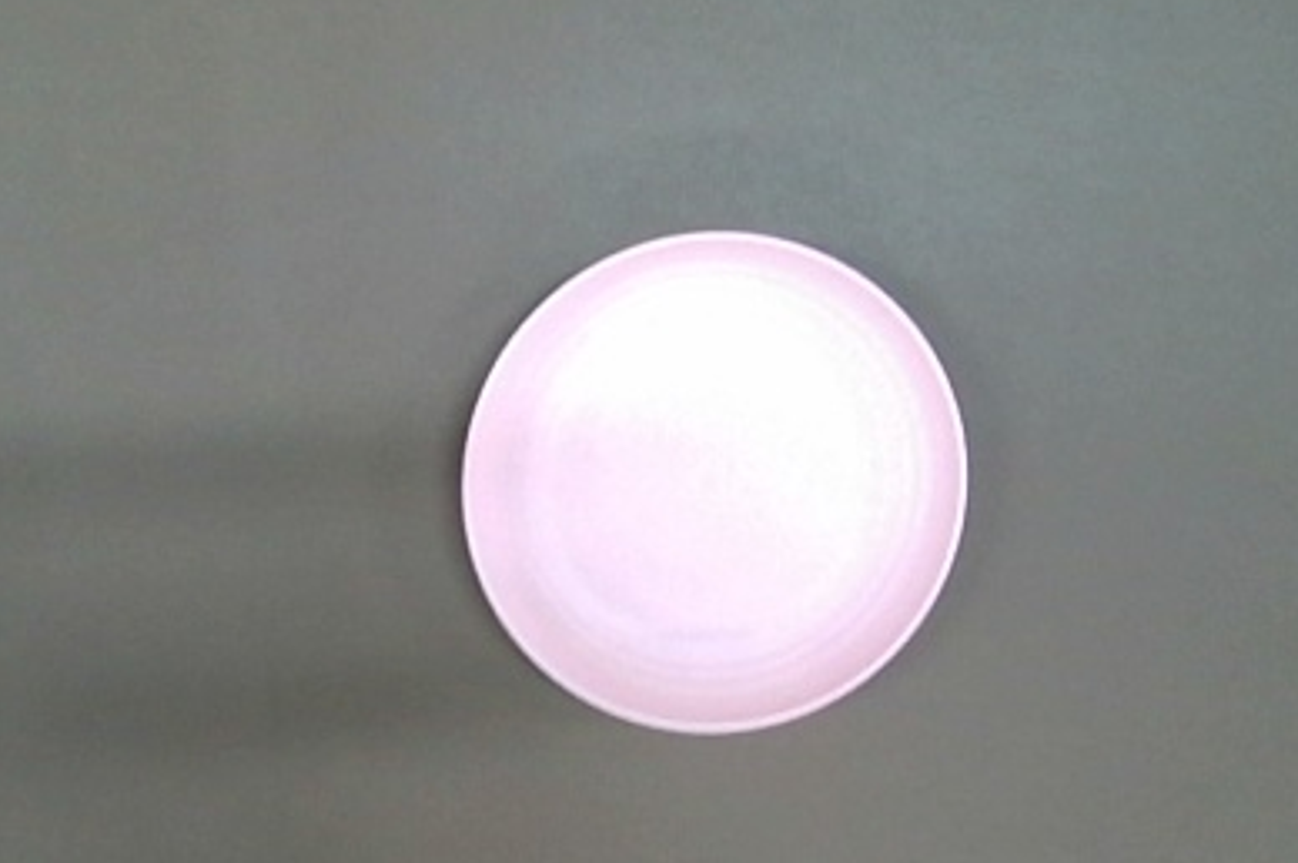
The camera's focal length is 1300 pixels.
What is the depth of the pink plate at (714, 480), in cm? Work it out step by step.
Physical size ≈ 20.0 cm
Edge pixels: (463, 483), (968, 483)
Apparent size = 968 - 463 = 505 px
Distance = focal length × physical size / apparent size = 1300 × 20.0 / 505 = 51.5 cm
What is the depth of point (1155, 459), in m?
0.529
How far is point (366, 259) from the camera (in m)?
0.514
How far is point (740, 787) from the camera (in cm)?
56.4
